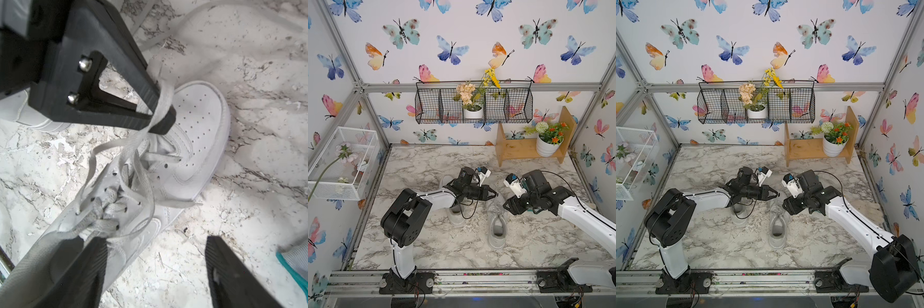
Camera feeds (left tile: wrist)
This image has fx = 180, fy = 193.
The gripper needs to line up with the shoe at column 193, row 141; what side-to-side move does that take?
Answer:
right 4.0cm
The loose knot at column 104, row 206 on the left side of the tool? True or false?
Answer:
true
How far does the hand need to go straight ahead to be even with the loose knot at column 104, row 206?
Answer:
4.2cm
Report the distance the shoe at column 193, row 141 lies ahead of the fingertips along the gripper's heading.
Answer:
9.6cm
